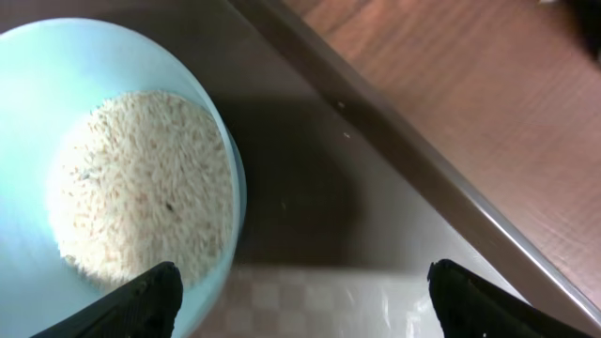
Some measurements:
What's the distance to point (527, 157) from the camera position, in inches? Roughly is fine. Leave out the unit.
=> 5
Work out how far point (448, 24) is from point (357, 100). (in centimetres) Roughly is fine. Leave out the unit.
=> 5
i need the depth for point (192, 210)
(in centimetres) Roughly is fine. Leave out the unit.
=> 14
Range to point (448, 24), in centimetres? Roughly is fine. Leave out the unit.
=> 13
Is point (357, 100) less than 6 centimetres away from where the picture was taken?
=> No
